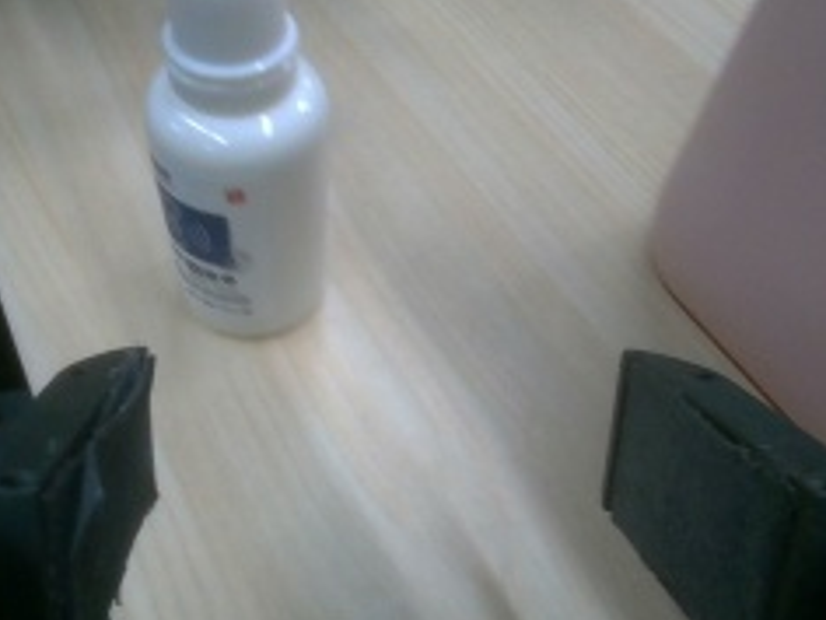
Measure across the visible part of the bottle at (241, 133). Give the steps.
Real size ≈ 2.8 cm
Opposite edges: (148, 133), (323, 133)
Size in the image = 323 - 148 = 175 px
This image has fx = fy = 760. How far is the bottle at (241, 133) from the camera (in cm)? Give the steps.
Distance = focal length · real size / size in the image = 760 · 2.8 / 175 = 12.2 cm
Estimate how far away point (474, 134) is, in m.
0.193
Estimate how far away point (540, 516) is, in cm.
13.9
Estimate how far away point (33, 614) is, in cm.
6.6
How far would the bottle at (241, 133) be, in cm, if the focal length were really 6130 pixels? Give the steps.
Distance = focal length · real size / size in the image = 6130 · 2.8 / 175 = 98.1 cm
